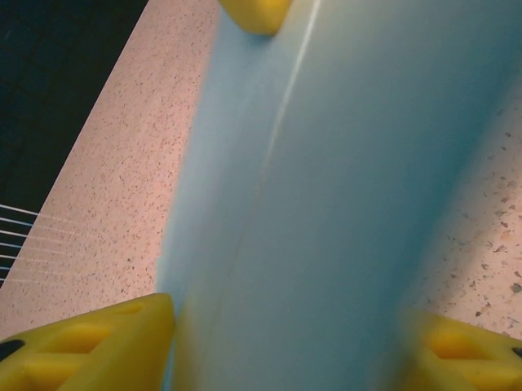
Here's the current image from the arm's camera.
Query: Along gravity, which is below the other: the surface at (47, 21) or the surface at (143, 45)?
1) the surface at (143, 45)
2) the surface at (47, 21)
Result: 1
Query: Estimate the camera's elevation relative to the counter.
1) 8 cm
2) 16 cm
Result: 2
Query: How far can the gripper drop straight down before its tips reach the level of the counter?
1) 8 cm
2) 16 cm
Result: 1
